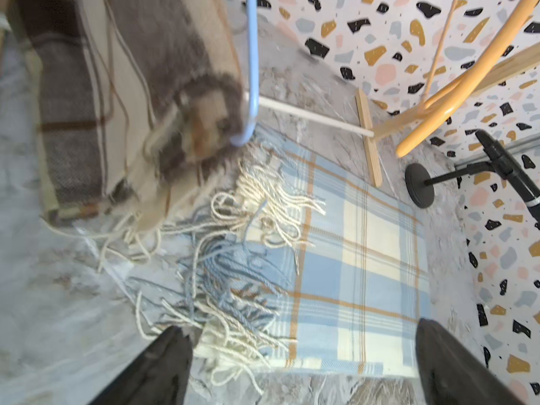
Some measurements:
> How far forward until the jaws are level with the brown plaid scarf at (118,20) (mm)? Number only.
102
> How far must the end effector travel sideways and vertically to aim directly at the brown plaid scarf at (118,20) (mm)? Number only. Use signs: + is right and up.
-95, 89
